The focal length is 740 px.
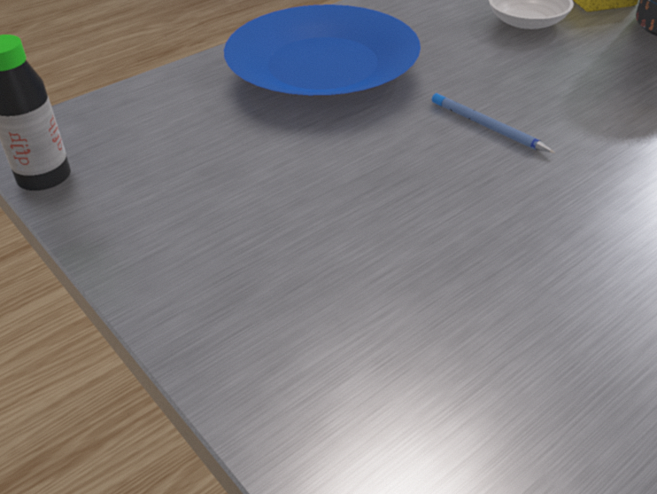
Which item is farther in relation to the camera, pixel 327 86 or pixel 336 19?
pixel 336 19

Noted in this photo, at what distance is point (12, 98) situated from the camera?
528 millimetres

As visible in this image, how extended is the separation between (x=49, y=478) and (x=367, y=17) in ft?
3.182

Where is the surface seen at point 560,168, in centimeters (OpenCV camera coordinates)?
(18.3, -6.1, 58.3)

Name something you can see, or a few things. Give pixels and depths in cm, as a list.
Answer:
- bowl (530,5): 79.9 cm
- pen (490,123): 62.2 cm
- bottle (22,115): 53.8 cm
- plate (321,50): 73.7 cm

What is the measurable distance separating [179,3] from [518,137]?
241.4 cm

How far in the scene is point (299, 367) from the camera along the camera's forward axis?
44.1 cm

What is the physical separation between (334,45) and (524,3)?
0.732 ft

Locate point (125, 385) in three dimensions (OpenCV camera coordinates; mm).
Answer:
(-389, 265, 1426)

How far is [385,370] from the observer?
1.434ft

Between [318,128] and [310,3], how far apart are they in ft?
7.357

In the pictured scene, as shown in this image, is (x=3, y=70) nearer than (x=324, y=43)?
Yes

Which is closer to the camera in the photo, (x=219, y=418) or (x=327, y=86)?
(x=219, y=418)

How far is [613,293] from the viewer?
479 millimetres

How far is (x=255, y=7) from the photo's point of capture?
2716 mm

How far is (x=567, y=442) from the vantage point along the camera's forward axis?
0.397 m

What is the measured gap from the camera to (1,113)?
0.535 metres

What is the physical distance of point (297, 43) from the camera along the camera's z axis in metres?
0.750
